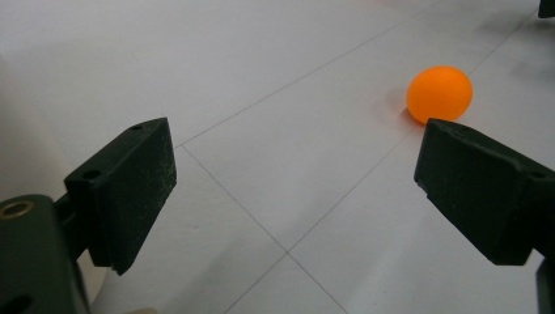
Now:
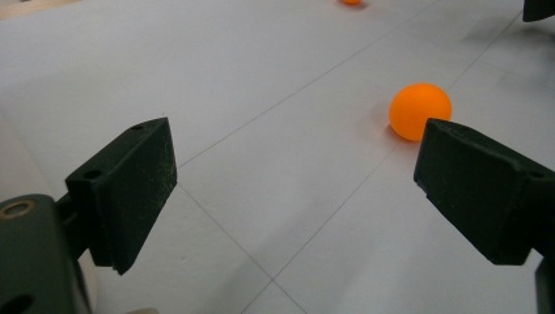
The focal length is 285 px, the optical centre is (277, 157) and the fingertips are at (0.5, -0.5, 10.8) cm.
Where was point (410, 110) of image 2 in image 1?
[429, 94]
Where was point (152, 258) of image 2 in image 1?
[164, 226]
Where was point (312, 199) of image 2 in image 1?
[327, 176]
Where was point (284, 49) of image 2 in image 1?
[297, 32]
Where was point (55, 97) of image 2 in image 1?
[64, 65]
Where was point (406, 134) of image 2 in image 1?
[423, 118]
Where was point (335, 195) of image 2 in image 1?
[351, 174]
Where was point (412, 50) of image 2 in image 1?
[428, 39]
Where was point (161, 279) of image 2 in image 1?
[173, 247]
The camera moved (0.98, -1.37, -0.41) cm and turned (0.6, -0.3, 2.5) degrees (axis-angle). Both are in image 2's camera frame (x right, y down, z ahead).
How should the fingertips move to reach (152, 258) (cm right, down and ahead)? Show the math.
In image 1: (164, 226)
Lens distortion: small
Corrected for the turn = (164, 226) rotated by (-0.6, 0.3, -2.5) degrees = (169, 234)
Parallax in y = 234 - 258 = -24 px
Pixels from centre = 234 - 157 = 77 px
Depth = (focal length × move down - pixels from centre × move ahead) / parallax = (285 × (-1.37) - 77 × (-0.41)) / (-24) = (-390.45 - (-31.57)) / (-24) = -358.88 / (-24) = 15.0 cm
Right of the camera = (x - centre x) × depth / focal length = (152 - 277) × 15.0 / 285 = -6.6 cm
Down from the camera = (y - centre y) × depth / focal length = (258 - 157) × 15.0 / 285 = 5.3 cm
From the fingertips = (right, down, depth) - fingertips = (-6.6, 5.3, 15.0) - (0.5, -0.5, 10.8) = (-7.1, 5.8, 4.2) cm
Is that point where the fingertips would close? no
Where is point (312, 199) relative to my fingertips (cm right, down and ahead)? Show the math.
In image 1: (327, 176)
Lens distortion: small
Corrected for the turn = (327, 176) rotated by (-0.6, 0.3, -2.5) degrees = (329, 177)
Parallax in y = 177 - 199 = -22 px
Pixels from centre = 177 - 157 = 20 px
Depth = (focal length × move down - pixels from centre × move ahead) / parallax = (285 × (-1.37) - 20 × (-0.41)) / (-22) = (-390.45 - (-8.2)) / (-22) = -382.25 / (-22) = 17.4 cm
Right of the camera = (x - centre x) × depth / focal length = (312 - 277) × 17.4 / 285 = 2.1 cm
Down from the camera = (y - centre y) × depth / focal length = (199 - 157) × 17.4 / 285 = 2.6 cm
From the fingertips = (right, down, depth) - fingertips = (2.1, 2.6, 17.4) - (0.5, -0.5, 10.8) = (1.6, 3.1, 6.6) cm
Is that point where the fingertips would close? no
